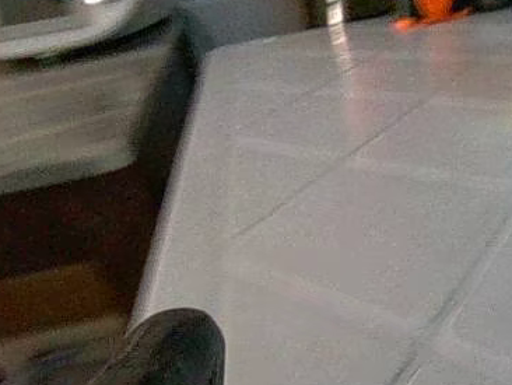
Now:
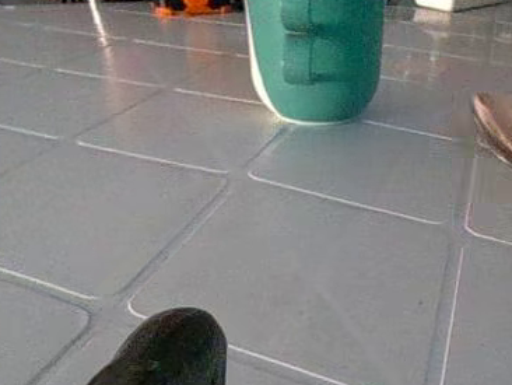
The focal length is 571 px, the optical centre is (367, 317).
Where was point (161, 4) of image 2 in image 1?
[404, 16]
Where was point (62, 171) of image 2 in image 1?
[346, 193]
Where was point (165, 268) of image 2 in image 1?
[474, 297]
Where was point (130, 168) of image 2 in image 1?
[410, 187]
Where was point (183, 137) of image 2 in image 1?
[455, 151]
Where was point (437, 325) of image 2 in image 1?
out of view
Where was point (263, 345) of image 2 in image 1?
out of view
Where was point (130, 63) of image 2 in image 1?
[384, 79]
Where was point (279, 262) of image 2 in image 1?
out of view
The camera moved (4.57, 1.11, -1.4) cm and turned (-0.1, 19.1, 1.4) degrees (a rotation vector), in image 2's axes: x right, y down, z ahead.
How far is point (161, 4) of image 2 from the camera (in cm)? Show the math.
In image 1: (404, 16)
Lens distortion: small
With the camera's turn undone = (404, 16) rotated by (0.1, -19.1, -1.4) degrees = (202, 5)
Shift in x = 202 - 161 = 41 px
Pixels from centre = 202 - 367 = -165 px
Depth = (focal length * move right - pixels from centre * move ahead) / shift = (571 * 4.57 - (-165) * (-1.4)) / 41 = (2609.47 - 231) / 41 = 2378.47 / 41 = 58.0 cm
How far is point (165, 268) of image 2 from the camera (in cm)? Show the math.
In image 1: (474, 297)
Lens distortion: small
With the camera's turn undone = (474, 297) rotated by (0.1, -19.1, -1.4) degrees = (281, 296)
Shift in x = 281 - 165 = 116 px
Pixels from centre = 281 - 367 = -86 px
Depth = (focal length * move right - pixels from centre * move ahead) / shift = (571 * 4.57 - (-86) * (-1.4)) / 116 = (2609.47 - 120.4) / 116 = 2489.07 / 116 = 21.5 cm
